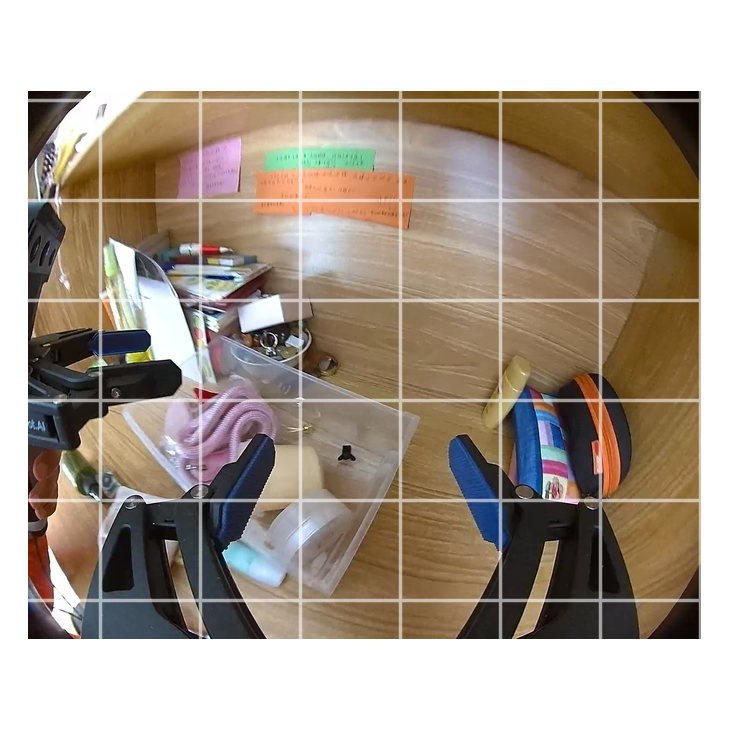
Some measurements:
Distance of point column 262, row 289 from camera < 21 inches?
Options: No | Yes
Yes
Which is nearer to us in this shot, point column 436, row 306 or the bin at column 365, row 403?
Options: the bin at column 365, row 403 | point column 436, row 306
the bin at column 365, row 403
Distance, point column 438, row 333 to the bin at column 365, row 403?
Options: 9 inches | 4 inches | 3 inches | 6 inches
6 inches
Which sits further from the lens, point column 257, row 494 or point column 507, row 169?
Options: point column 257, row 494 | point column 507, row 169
point column 507, row 169
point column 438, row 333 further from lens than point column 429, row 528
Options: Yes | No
Yes
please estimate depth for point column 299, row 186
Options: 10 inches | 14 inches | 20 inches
10 inches
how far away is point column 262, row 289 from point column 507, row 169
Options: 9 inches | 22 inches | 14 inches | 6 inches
14 inches
